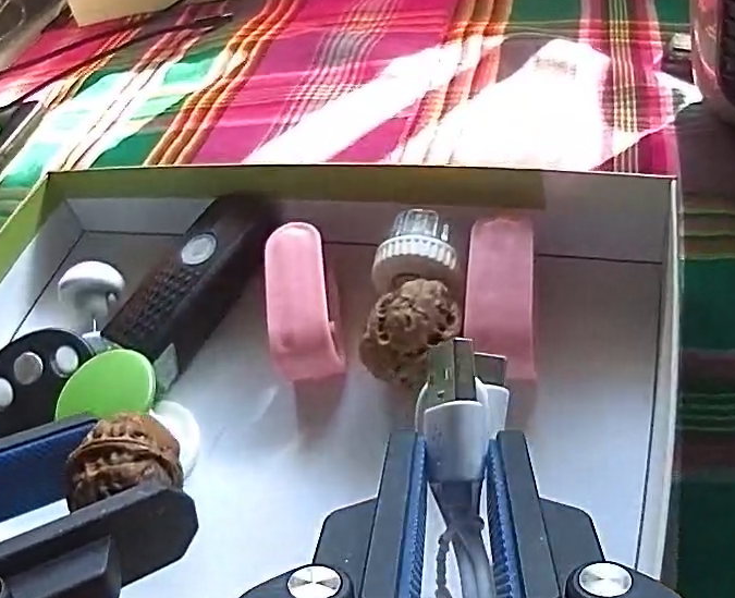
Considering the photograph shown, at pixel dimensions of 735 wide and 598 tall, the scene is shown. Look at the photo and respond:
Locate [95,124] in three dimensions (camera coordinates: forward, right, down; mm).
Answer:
(345, -154, -95)

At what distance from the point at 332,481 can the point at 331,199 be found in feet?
0.289

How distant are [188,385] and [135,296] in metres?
0.033

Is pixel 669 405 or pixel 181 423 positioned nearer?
pixel 669 405

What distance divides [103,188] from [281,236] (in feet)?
0.315

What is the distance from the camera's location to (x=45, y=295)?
257 millimetres

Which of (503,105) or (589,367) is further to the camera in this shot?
(503,105)

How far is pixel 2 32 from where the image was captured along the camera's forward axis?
0.523 m

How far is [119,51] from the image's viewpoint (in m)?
0.415

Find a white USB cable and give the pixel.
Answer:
[460,425]

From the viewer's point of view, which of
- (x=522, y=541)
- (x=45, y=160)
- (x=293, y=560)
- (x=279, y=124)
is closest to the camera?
(x=522, y=541)

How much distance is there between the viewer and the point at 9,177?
339 millimetres

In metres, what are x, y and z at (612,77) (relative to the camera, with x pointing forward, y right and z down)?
(0.253, 0.099, -0.092)

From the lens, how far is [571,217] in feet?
0.603

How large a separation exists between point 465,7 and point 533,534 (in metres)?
0.306

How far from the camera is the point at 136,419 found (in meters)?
0.139

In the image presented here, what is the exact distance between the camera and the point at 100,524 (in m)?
0.113

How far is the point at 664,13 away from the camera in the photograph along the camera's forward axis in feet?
0.941
